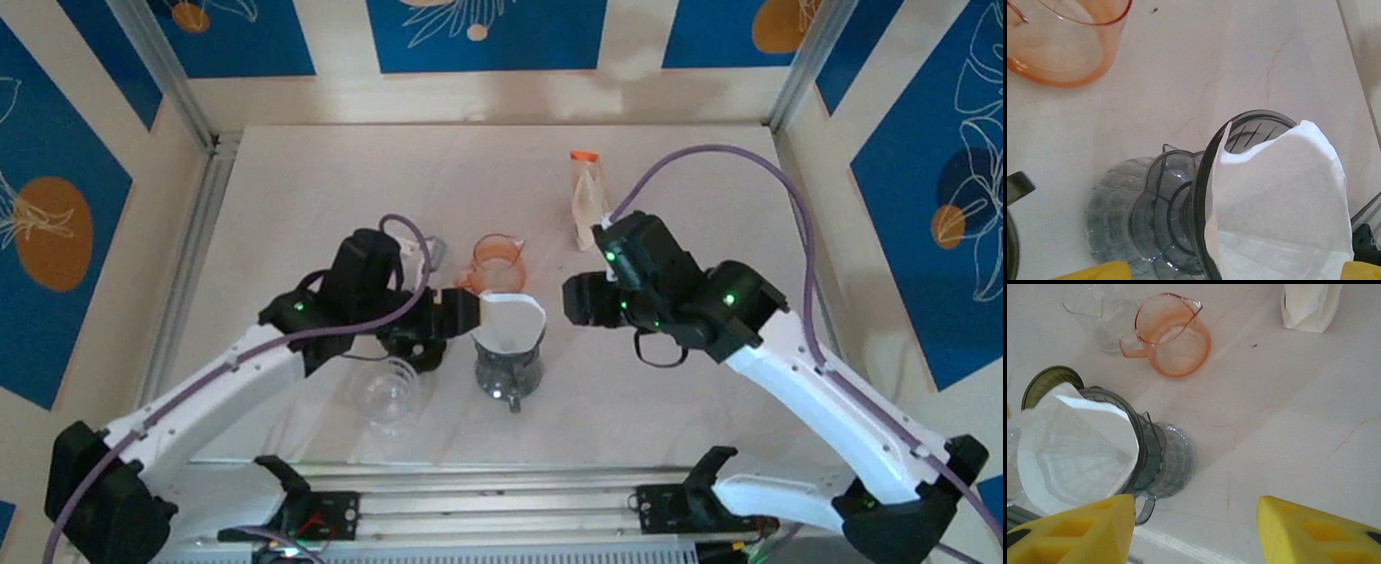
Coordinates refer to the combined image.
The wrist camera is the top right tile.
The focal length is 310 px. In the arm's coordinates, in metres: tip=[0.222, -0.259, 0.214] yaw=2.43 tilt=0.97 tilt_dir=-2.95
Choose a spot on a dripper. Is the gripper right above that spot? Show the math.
Dripper: pixel (1251, 121)
Spot straight below the gripper: (1068, 258)
Offset right in the picture ≈ 0.037 m
Offset up in the picture ≈ 0.070 m
Picture right, in the arm's axes = (cos(yaw), sin(yaw)) = (cos(2.43), sin(2.43)) = (-0.757, 0.653)
Picture up, in the arm's axes = (-sin(yaw), cos(yaw)) = (-0.653, -0.757)
Move = offset right · picture right + offset up · picture up = 0.037 · (-0.757, 0.653) + 0.070 · (-0.653, -0.757) = (-0.074, -0.029) m
Goal = tip + move = (0.222, -0.259) + (-0.074, -0.029) = (0.148, -0.288) m
Distance to move = √((-0.074)² + (-0.029)²) = 0.079 m
Lined up (within 0.02 m)? 0.079 ≥ 0.02, so no
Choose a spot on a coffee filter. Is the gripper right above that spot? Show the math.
Coffee filter: pixel (1282, 226)
Spot straight below the gripper: (1068, 258)
Offset right in the picture ≈ 0.073 m
Offset up in the picture ≈ 0.019 m
Picture right, in the arm's axes = (cos(yaw), sin(yaw)) = (cos(2.43), sin(2.43)) = (-0.757, 0.653)
Picture up, in the arm's axes = (-sin(yaw), cos(yaw)) = (-0.653, -0.757)
Move = offset right · picture right + offset up · picture up = 0.073 · (-0.757, 0.653) + 0.019 · (-0.653, -0.757) = (-0.068, 0.033) m
Goal = tip + move = (0.222, -0.259) + (-0.068, 0.033) = (0.154, -0.226) m
Distance to move = √((-0.068)² + 0.033²) = 0.076 m
Lined up (within 0.02 m)? 0.076 ≥ 0.02, so no
